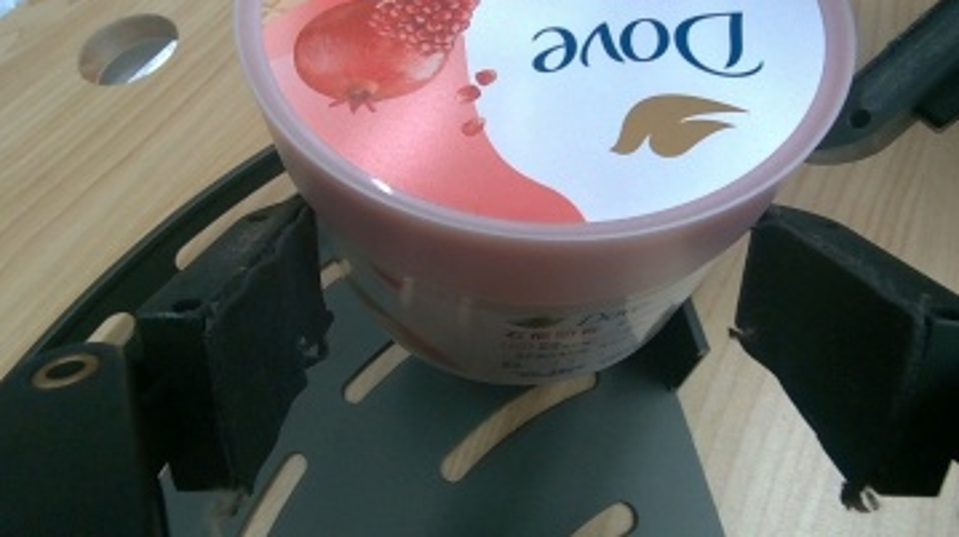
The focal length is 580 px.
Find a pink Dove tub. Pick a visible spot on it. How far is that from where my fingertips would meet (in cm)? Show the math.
Where the fingertips would meet: pixel (527, 255), depth ≈ 11.4 cm
Pink Dove tub: pixel (551, 100), depth ≈ 7.0 cm
Ahead = object depth − fingertip depth = 7.0 − 11.4 = -4.4 cm
Right of the fingertips ≈ -0.1 cm
Down from the fingertips ≈ -2.2 cm
Total distance = √(ahead² + right² + down²) = √((-4.4)² + (-0.1)² + (-2.2)²) = 4.9 cm
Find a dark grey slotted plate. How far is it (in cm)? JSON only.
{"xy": [602, 452], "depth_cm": 17.3}
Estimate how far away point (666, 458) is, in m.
0.17
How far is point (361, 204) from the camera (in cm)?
6.7
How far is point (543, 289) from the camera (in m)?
0.07
